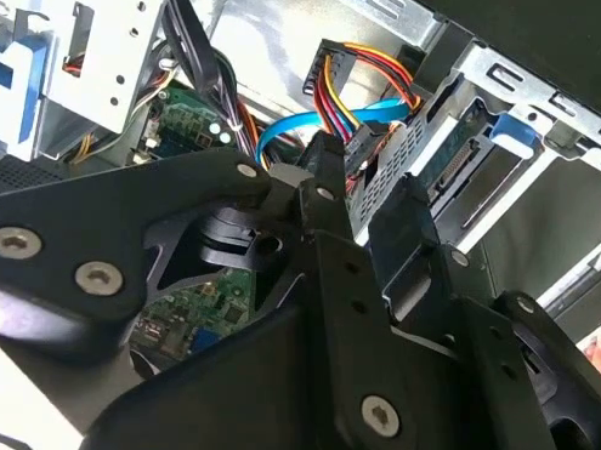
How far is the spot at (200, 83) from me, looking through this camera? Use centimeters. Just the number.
24.0

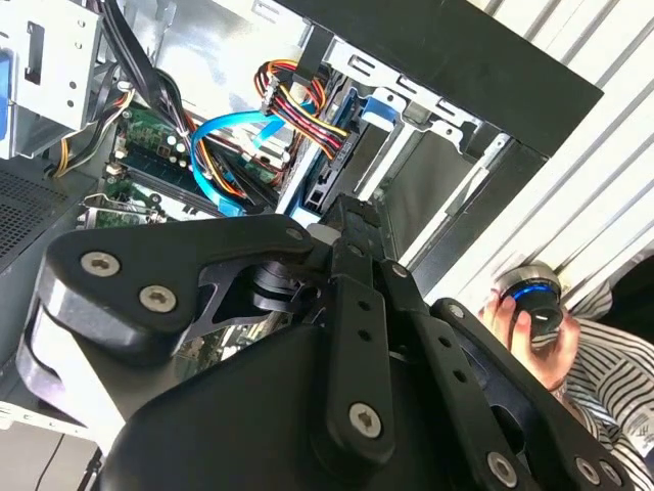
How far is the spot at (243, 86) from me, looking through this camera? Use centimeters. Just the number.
35.3

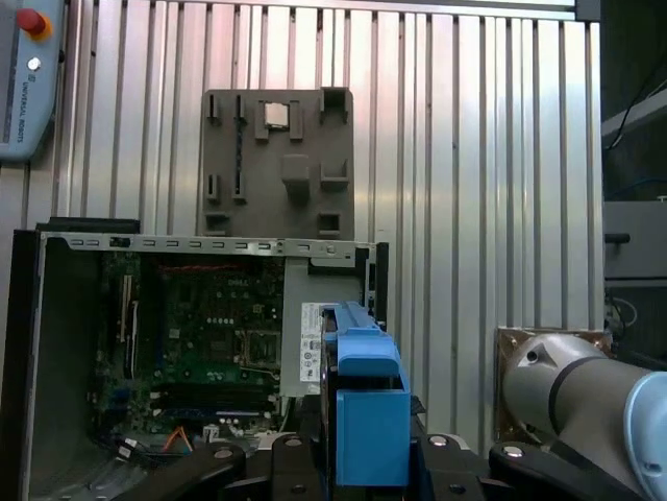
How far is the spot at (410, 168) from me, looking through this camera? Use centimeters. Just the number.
58.7

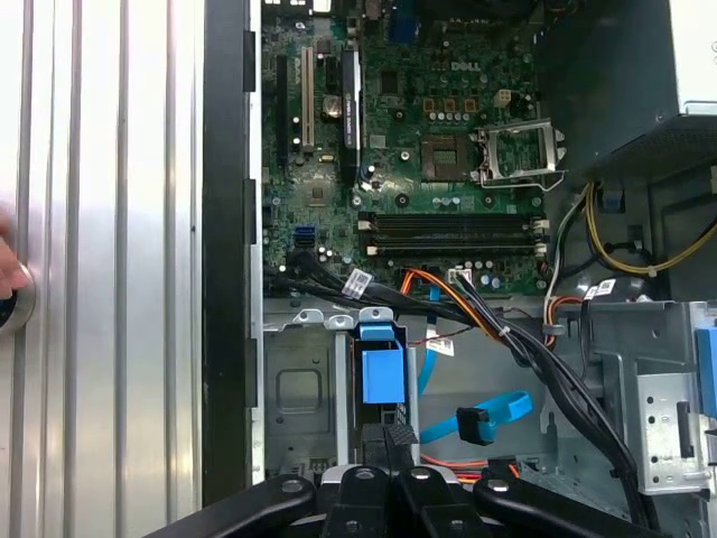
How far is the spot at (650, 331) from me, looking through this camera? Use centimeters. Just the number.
26.4

